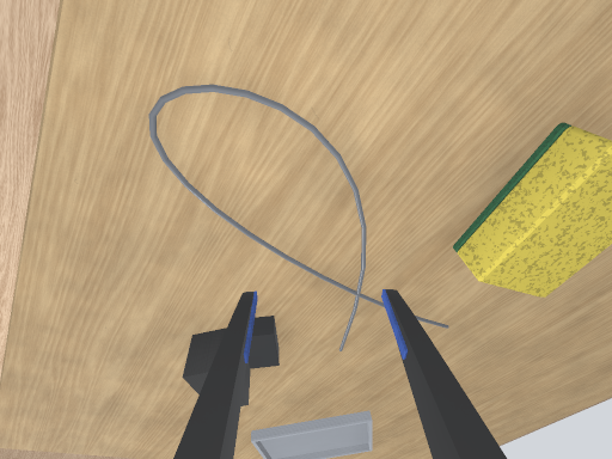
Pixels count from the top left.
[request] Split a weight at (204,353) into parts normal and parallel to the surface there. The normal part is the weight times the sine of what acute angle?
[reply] 0°
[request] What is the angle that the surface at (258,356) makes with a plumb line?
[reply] 90°
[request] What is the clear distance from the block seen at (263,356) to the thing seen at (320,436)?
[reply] 191 millimeters
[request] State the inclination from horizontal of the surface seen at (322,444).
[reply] 0°
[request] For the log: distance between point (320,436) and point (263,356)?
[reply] 269 millimeters
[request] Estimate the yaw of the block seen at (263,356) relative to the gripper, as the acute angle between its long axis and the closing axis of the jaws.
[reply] 88°
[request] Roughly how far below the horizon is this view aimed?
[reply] 53°
